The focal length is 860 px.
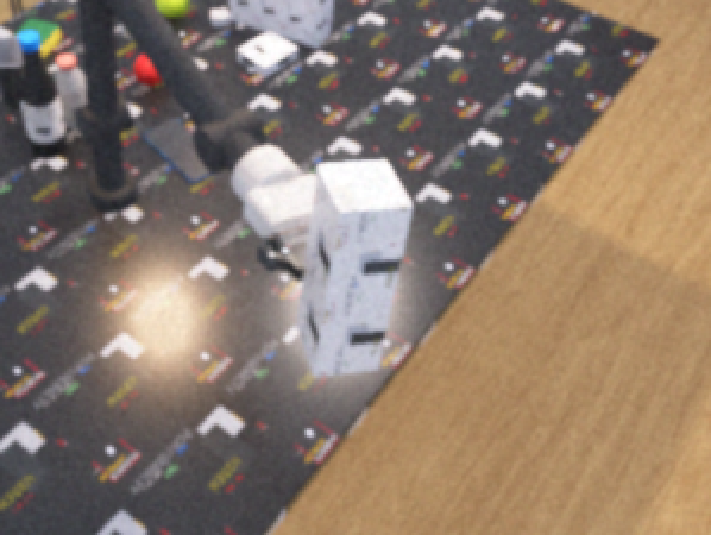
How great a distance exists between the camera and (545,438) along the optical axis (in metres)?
2.200

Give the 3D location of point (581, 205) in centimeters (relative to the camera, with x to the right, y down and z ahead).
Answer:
(68.4, -19.7, 272.2)

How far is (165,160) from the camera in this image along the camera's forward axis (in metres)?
1.416

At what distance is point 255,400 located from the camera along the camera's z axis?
1.155 m

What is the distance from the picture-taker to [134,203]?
1.340 m

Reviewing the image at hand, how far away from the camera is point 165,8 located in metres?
1.639

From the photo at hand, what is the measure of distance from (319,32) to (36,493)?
0.982m

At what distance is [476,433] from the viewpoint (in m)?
2.185

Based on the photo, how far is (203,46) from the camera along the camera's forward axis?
64.00 inches

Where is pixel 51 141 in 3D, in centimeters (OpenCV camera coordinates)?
(-49.8, -20.4, 135.9)

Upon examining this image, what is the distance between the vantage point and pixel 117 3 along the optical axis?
97.2 cm

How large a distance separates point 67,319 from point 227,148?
0.402 meters

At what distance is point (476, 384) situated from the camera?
7.459ft

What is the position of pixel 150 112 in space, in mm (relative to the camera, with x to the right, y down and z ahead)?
(-363, -274, 1488)
